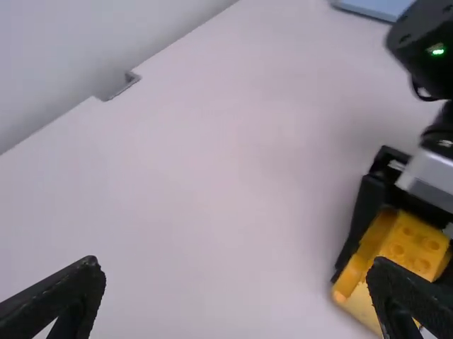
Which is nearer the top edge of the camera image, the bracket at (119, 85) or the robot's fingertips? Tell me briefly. The bracket at (119, 85) is closer to the top edge than the robot's fingertips.
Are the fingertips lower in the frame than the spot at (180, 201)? Yes.
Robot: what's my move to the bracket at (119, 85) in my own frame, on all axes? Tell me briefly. Move 166 millimeters left, 9 millimeters up and 348 millimeters forward.
